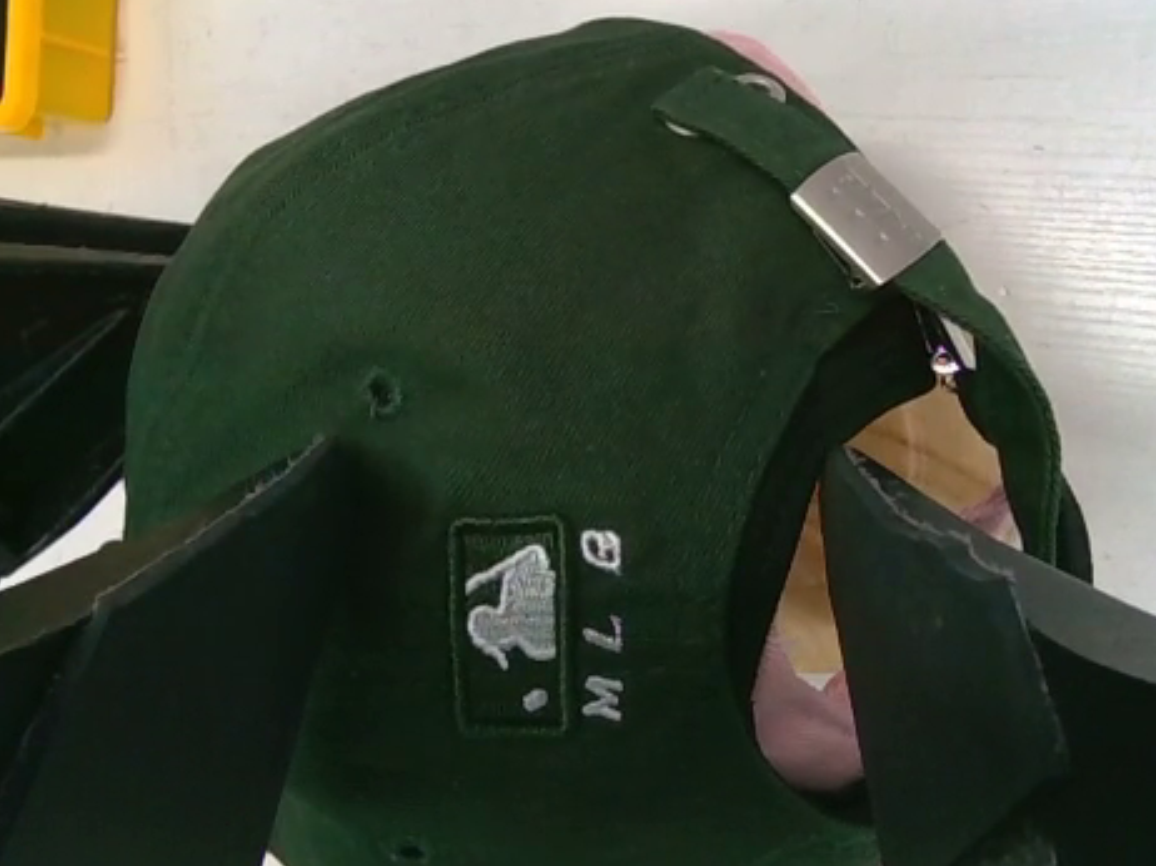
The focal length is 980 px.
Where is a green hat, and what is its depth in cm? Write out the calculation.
Location: (589, 289)
Endpoints: (338, 616), (999, 317)
Size in pixels = sqrt((999 - 338)^2 + (616 - 317)^2) = 725 px
Actual size: about 10.8 cm
Depth = focal length * actual size / size in pixels = 980 * 10.8 / 725 = 14.6 cm
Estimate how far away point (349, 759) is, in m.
0.142
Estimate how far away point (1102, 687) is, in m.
0.064
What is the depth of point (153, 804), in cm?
8.8
